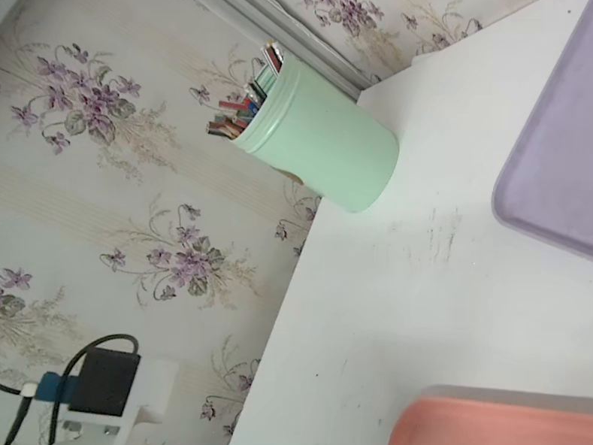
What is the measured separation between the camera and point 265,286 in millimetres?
737

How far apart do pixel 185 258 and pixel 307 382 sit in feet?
0.785

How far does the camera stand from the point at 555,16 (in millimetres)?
434

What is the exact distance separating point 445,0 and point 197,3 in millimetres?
331

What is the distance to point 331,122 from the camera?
0.546 metres

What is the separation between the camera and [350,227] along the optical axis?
0.608 metres

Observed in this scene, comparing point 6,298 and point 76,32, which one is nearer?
point 6,298

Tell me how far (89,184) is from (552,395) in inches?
21.84

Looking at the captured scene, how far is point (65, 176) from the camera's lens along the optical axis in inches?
25.86

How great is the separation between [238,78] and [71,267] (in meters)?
0.295

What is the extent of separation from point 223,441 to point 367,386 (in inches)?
12.30

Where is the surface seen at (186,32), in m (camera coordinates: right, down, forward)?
(-0.131, -0.229, 0.722)

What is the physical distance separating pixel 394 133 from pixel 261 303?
286 millimetres

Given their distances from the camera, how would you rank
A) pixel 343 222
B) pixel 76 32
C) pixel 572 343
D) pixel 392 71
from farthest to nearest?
1. pixel 392 71
2. pixel 76 32
3. pixel 343 222
4. pixel 572 343

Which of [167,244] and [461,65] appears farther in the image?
[167,244]

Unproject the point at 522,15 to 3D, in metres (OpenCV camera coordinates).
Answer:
(0.233, -0.204, 0.485)

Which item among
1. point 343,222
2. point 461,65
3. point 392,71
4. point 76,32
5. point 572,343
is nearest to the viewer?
point 572,343

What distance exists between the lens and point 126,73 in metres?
0.690

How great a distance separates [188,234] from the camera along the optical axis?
703 millimetres

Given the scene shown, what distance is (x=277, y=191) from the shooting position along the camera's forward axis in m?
0.755

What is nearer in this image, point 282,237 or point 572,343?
point 572,343

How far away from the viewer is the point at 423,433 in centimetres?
36.2

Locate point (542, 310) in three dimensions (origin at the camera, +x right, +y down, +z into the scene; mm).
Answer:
(164, 56, 312)
